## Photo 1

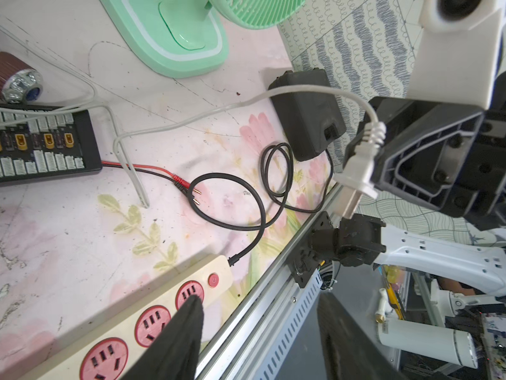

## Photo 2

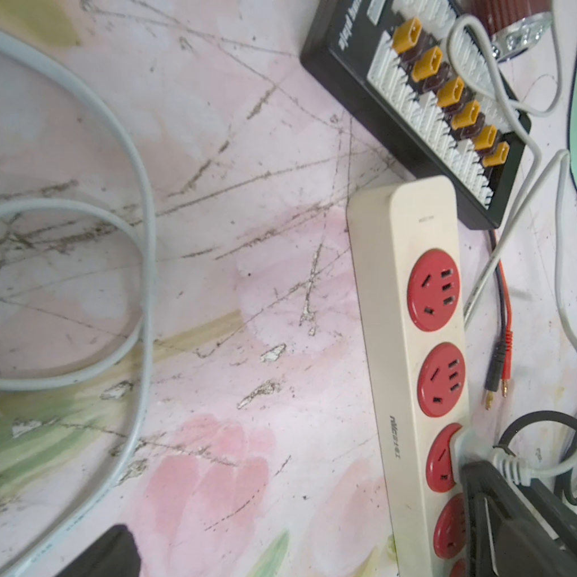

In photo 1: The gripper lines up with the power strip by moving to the left.
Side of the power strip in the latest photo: right.
